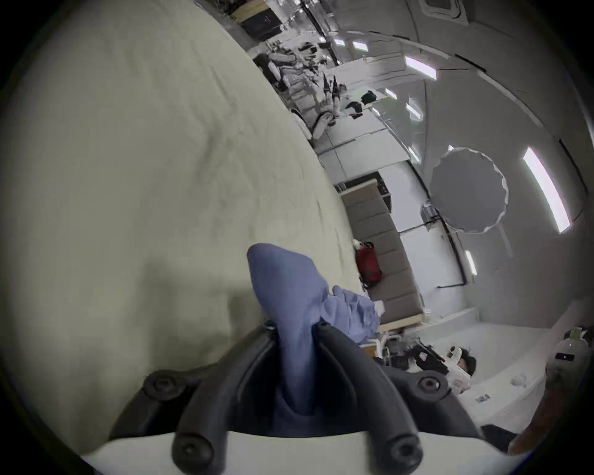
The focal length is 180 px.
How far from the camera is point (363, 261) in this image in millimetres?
1075

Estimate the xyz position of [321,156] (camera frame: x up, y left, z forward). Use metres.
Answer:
(1.704, -0.507, 3.384)

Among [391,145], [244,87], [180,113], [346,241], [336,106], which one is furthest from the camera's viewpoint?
[391,145]

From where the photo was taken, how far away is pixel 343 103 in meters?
2.020

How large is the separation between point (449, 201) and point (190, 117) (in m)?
1.877

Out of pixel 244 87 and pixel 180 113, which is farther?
pixel 244 87

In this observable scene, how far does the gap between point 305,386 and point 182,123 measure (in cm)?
24.1

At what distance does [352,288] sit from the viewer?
0.666 meters

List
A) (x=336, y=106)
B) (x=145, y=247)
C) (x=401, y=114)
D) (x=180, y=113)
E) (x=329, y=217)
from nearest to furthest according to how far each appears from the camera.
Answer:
1. (x=145, y=247)
2. (x=180, y=113)
3. (x=329, y=217)
4. (x=336, y=106)
5. (x=401, y=114)

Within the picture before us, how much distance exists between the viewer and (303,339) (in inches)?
3.19

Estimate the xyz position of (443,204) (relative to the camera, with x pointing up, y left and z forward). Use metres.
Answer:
(0.315, -1.377, 1.268)

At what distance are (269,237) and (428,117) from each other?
869.2cm

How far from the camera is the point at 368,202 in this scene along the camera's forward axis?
137.7 cm

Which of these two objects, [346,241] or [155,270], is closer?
[155,270]

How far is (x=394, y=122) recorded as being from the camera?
6.574m

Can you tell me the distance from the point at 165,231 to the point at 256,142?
0.252m

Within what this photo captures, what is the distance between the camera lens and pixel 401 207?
616.8cm

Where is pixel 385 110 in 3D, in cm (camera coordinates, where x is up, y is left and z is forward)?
(620.3, -427.1, 638.4)

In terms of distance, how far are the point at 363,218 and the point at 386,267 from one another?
0.436 meters

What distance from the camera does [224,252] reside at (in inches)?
5.92

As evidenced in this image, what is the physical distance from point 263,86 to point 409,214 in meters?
7.109

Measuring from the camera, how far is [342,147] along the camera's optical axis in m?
3.193

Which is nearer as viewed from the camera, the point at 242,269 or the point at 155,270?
the point at 155,270
